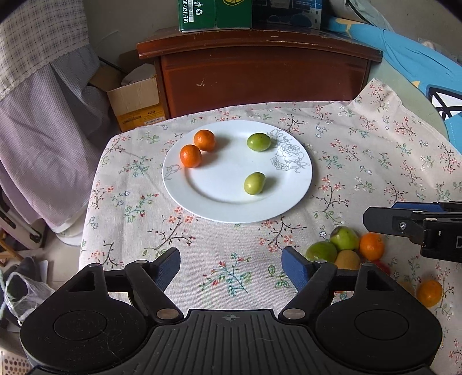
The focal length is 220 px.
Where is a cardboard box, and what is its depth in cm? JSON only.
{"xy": [135, 101], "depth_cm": 44.5}
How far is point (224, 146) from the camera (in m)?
0.331
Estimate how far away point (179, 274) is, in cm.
20.8
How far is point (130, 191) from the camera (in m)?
0.281
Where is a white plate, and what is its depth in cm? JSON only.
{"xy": [219, 208], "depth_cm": 24.8}
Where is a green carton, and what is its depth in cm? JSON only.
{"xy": [213, 14], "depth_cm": 24.1}
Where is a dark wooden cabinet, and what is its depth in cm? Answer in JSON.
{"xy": [260, 75], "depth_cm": 35.2}
